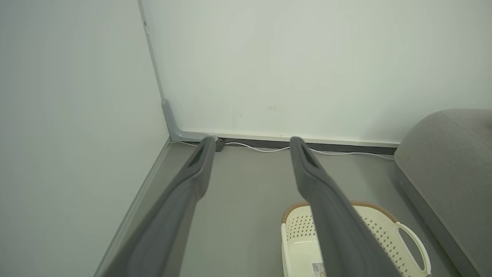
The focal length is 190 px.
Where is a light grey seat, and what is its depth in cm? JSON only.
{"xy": [443, 154], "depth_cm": 46.0}
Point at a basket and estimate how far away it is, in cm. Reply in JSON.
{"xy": [301, 252], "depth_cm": 47.4}
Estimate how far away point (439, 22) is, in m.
0.49
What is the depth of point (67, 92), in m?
0.30
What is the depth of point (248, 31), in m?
0.54
